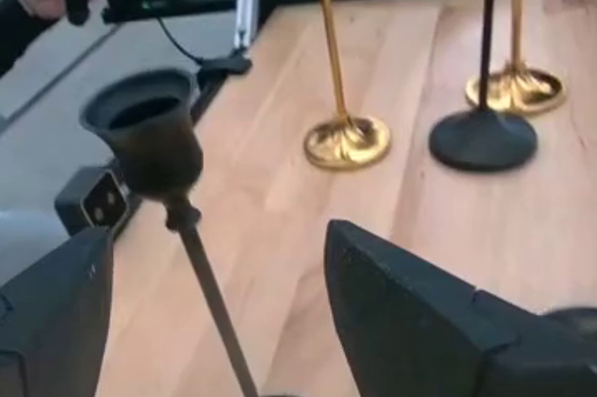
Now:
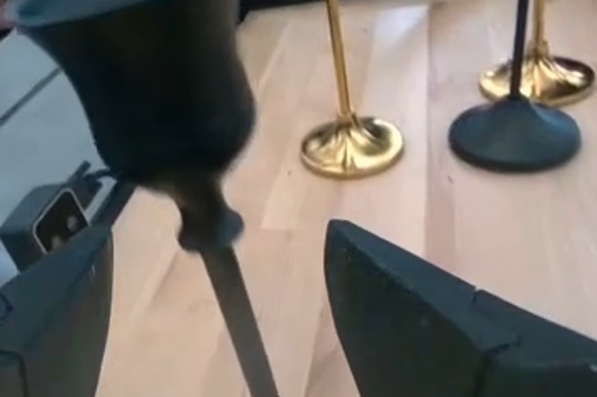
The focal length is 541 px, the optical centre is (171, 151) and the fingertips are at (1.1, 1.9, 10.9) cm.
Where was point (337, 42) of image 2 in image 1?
[334, 53]
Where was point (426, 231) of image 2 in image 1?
[395, 217]
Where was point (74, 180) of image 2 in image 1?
[113, 164]
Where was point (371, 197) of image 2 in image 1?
[355, 187]
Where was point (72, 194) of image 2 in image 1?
[112, 174]
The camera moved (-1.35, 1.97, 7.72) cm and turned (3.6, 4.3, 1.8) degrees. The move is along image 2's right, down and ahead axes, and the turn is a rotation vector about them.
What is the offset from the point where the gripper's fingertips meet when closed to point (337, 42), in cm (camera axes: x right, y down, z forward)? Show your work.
Match in image 1: (334, 53)
Lens distortion: small
Without the rotation = (334, 53) rotated by (-3.6, -4.3, -1.8) degrees = (287, 85)
Disparity in x = 287 - 337 = -50 px
Pixels from centre = 287 - 171 = 116 px
Depth = (focal length * move right - pixels from centre * move ahead) / disparity = (541 * (-1.35) - 116 * 7.72) / (-50) = (-730.35 - 895.52) / (-50) = -1625.87 / (-50) = 32.5 cm
Right of the camera = (x - centre x) * depth / focal length = (337 - 171) * 32.5 / 541 = 10.0 cm
Down from the camera = (y - centre y) * depth / focal length = (42 - 151) * 32.5 / 541 = -6.5 cm
Offset = (right, down, depth) - fingertips = (10.0, -6.5, 32.5) - (1.1, 1.9, 10.9) = (8.9, -8.4, 21.6) cm
Is that point where the fingertips would close? no
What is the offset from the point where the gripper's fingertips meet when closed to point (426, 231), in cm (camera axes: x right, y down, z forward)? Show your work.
Match in image 1: (395, 217)
Lens distortion: small
Without the rotation = (395, 217) rotated by (-3.6, -4.3, -1.8) degrees = (353, 243)
Disparity in x = 353 - 426 = -73 px
Pixels from centre = 353 - 171 = 182 px
Depth = (focal length * move right - pixels from centre * move ahead) / disparity = (541 * (-1.35) - 182 * 7.72) / (-73) = (-730.35 - 1405.04) / (-73) = -2135.39 / (-73) = 29.3 cm
Right of the camera = (x - centre x) * depth / focal length = (426 - 171) * 29.3 / 541 = 13.8 cm
Down from the camera = (y - centre y) * depth / focal length = (231 - 151) * 29.3 / 541 = 4.3 cm
Offset = (right, down, depth) - fingertips = (13.8, 4.3, 29.3) - (1.1, 1.9, 10.9) = (12.7, 2.4, 18.4) cm
Is that point where the fingertips would close? no
